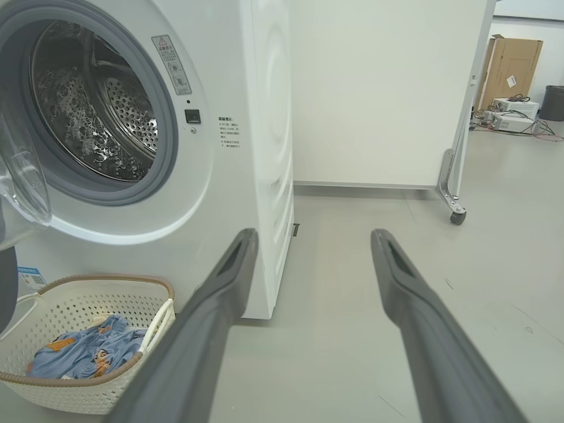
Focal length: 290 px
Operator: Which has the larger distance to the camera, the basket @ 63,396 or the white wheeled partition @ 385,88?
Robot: white wheeled partition
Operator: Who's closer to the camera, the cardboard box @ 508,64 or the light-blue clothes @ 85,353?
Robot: light-blue clothes
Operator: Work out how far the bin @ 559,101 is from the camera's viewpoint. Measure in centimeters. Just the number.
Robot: 236.1
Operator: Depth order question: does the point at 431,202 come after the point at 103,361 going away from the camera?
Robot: yes
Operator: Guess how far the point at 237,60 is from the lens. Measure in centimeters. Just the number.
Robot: 40.8
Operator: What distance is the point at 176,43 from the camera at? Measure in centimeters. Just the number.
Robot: 42.2
